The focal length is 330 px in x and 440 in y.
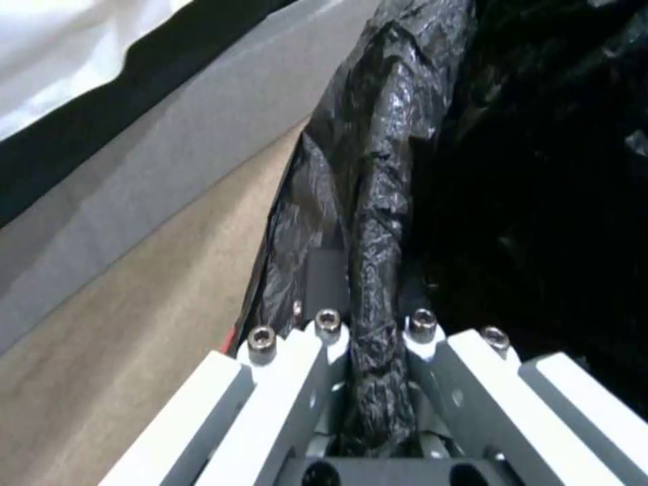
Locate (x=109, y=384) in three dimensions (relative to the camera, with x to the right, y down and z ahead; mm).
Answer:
(-283, 141, 431)

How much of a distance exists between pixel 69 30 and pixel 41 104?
0.054 metres

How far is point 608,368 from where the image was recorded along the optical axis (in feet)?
0.654

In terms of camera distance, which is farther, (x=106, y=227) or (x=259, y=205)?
(x=259, y=205)

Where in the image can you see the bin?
(378, 203)

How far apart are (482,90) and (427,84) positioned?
0.074 m

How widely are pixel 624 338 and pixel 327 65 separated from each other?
0.645 metres

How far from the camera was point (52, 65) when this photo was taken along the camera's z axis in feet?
0.853

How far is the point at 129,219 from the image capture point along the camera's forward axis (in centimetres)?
49.5

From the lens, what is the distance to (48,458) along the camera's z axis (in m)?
0.385

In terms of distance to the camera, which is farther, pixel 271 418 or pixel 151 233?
pixel 151 233

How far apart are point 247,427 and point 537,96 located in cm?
19.2

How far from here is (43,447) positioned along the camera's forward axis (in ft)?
1.278

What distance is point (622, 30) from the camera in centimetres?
15.3

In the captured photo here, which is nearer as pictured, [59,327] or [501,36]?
[501,36]

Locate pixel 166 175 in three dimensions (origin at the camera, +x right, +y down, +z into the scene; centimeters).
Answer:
(-24.6, -7.8, 51.4)

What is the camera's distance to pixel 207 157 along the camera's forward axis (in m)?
0.566

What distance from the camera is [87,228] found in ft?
1.462
